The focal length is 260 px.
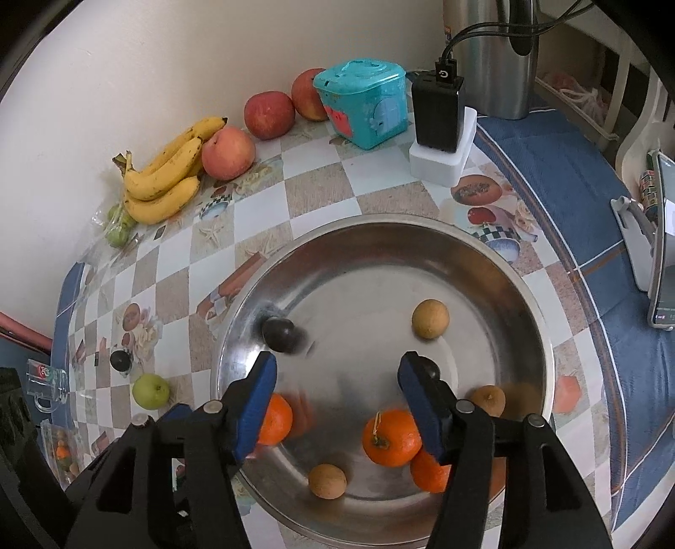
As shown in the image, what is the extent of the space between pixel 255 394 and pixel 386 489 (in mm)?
131

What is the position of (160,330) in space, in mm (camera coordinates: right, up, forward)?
(-204, -47, 247)

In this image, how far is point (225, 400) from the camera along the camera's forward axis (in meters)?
0.081

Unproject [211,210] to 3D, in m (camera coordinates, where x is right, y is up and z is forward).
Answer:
(-0.157, 0.101, 0.288)

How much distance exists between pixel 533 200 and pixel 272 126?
0.321 meters

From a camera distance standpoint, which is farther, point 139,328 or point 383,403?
point 139,328

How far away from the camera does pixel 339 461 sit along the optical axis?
15.6cm

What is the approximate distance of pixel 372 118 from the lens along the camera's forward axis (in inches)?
8.47

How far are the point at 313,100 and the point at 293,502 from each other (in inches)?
16.25

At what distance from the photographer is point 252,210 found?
0.867ft

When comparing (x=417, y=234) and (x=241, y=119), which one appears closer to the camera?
(x=417, y=234)

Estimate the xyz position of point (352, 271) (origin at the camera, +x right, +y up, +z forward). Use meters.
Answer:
(0.012, 0.015, 0.201)

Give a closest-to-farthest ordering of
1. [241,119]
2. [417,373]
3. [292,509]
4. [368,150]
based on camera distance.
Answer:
[417,373]
[292,509]
[368,150]
[241,119]

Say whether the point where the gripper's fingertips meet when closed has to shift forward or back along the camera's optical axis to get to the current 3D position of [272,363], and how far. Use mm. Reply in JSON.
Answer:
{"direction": "back", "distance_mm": 19}

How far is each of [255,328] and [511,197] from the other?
0.840 feet

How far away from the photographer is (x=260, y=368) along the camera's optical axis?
10.1 cm

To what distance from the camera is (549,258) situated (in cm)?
16.0

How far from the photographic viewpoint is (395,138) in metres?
0.253

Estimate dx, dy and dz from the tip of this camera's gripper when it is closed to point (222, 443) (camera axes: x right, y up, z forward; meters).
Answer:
(-0.036, -0.010, -0.066)

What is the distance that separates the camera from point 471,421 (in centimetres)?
6.2

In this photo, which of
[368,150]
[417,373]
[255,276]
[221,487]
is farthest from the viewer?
[368,150]

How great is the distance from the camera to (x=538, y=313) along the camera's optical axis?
124mm

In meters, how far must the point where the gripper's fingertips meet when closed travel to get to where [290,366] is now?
0.076

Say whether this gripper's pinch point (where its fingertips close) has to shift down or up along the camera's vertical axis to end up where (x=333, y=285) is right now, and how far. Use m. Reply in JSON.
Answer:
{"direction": "up", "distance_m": 0.040}

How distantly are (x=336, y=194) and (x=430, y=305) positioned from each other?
0.144m

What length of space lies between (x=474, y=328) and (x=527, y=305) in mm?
43

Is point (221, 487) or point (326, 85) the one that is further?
point (326, 85)
